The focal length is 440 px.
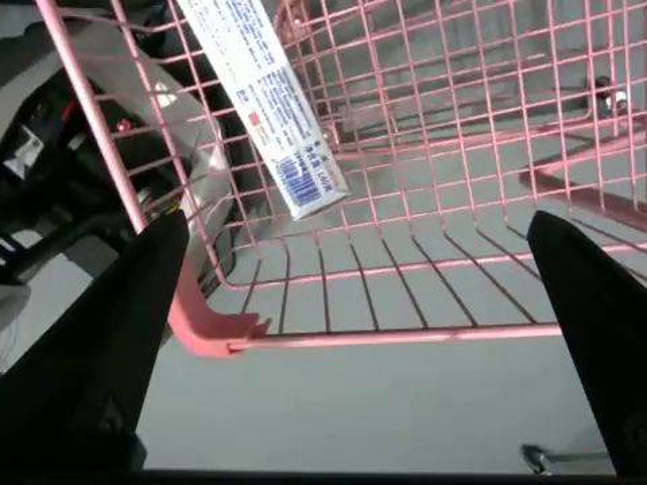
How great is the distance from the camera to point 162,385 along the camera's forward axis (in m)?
1.247

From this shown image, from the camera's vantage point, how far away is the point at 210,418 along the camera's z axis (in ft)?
4.174

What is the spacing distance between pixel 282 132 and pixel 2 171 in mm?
839

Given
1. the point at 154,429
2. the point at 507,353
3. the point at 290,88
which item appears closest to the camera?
the point at 290,88

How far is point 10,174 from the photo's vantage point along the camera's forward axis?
0.859 metres

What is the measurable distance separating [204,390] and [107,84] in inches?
33.27

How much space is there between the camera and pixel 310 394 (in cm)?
118.1

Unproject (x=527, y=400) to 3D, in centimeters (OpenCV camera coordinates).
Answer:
(50.5, 39.4, 109.3)

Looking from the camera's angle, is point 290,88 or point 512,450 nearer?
point 290,88

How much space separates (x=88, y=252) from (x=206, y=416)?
0.601 metres

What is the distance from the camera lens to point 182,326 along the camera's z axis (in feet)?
0.869

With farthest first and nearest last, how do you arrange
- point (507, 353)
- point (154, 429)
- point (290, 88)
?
point (154, 429) → point (507, 353) → point (290, 88)

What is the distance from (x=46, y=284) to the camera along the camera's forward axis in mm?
1138

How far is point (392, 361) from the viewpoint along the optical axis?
109.9cm

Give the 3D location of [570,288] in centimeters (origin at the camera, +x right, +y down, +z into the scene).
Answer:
(6.1, 1.2, 10.9)

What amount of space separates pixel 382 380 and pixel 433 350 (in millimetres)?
155

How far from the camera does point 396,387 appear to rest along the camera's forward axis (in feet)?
3.710

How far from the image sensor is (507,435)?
1.145 metres

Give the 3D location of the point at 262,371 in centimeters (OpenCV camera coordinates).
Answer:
(-16.8, 34.5, 117.3)

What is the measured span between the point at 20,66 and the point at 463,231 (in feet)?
2.898

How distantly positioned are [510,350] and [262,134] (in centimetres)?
96.7

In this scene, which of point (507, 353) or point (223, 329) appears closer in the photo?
point (223, 329)

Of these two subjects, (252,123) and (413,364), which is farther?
(413,364)
